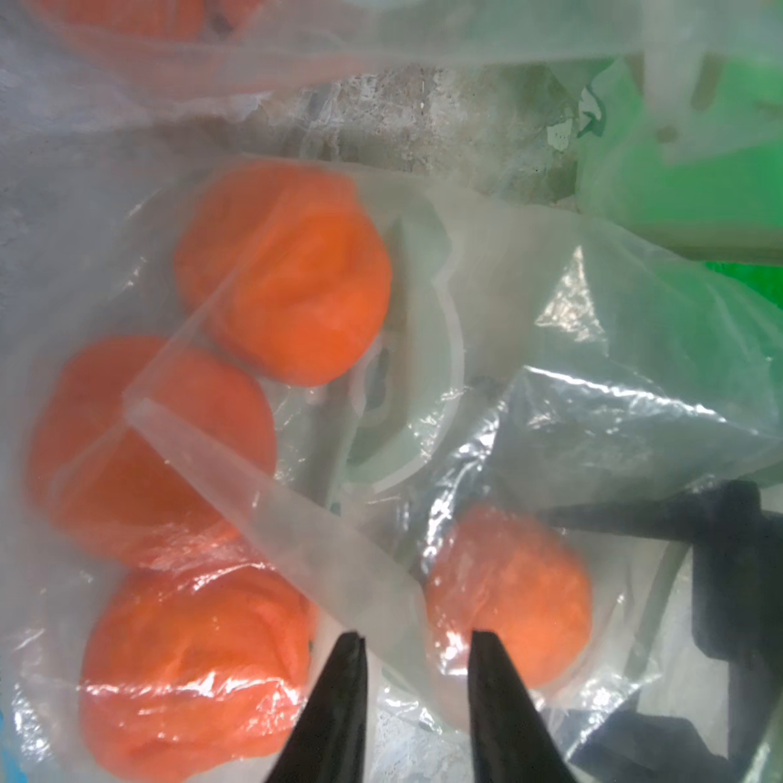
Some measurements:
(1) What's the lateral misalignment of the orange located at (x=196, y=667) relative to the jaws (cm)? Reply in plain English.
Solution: 7.2 cm left to line up with the orange located at (x=196, y=667).
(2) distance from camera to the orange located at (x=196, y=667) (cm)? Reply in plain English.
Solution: It's roughly 14.3 cm from the lens.
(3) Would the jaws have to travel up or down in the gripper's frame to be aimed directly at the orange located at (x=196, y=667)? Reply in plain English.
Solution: In the tool frame, the vertical direction toward the orange located at (x=196, y=667) is down.
